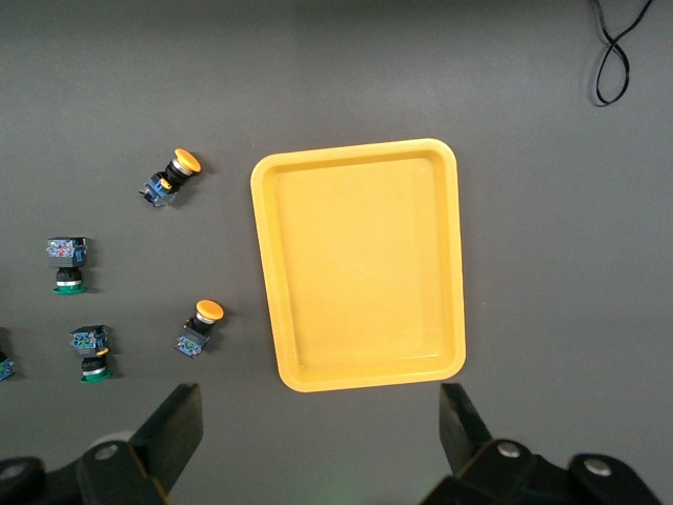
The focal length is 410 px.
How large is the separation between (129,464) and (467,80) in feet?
1.805

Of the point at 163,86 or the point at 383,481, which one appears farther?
the point at 383,481

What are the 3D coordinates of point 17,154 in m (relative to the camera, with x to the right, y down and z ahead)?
(-0.442, -0.137, 0.553)

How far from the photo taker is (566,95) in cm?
52.5

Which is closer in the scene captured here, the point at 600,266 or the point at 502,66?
the point at 502,66

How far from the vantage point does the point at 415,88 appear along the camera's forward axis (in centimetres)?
52.6

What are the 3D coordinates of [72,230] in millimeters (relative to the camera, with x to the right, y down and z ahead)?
(-380, -33, 574)

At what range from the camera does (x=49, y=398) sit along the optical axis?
62.8 cm

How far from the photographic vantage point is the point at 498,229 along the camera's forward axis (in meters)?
0.561

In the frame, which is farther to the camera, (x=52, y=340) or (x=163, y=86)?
(x=52, y=340)

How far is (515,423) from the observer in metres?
0.620

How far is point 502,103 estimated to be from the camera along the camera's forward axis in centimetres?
52.8

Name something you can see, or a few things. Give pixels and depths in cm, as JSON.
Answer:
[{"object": "yellow tray", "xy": [358, 264], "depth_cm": 57.1}]

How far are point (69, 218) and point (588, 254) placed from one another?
73.1cm

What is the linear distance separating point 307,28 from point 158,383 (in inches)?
21.64

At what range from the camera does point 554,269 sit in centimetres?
57.1

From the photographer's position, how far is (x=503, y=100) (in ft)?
1.730

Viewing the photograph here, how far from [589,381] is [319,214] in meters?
0.474
